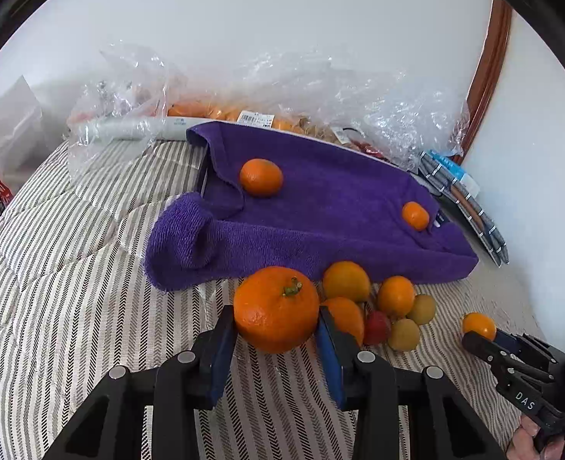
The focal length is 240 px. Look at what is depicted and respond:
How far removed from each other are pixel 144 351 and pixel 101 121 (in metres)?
0.247

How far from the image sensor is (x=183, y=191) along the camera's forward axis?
0.211 metres

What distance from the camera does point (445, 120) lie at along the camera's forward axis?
324 mm

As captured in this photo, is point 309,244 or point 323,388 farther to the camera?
point 309,244

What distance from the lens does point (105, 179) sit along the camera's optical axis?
7.62 inches

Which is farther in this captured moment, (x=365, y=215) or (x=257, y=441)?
(x=365, y=215)

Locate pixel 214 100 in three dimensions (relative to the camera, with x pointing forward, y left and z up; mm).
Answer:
(362, 118, 232)

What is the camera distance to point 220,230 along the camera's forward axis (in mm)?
135

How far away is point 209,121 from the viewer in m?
0.264

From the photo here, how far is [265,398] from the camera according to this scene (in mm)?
100

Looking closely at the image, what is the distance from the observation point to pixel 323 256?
0.159 meters

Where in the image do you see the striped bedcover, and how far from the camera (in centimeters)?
(87, 292), 10.9 centimeters

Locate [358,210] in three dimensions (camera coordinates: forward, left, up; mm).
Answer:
(262, -87, 23)

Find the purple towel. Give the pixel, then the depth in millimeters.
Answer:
[318, 215], 231 millimeters

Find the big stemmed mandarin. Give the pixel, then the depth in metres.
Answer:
(276, 309), 0.097 metres

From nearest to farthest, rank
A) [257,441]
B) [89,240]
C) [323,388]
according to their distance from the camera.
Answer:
[257,441] < [323,388] < [89,240]

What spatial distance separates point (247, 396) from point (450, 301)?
229 millimetres

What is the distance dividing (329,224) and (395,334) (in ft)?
0.397

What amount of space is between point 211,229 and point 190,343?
6.6 cm

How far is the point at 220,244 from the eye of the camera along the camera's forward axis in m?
0.139
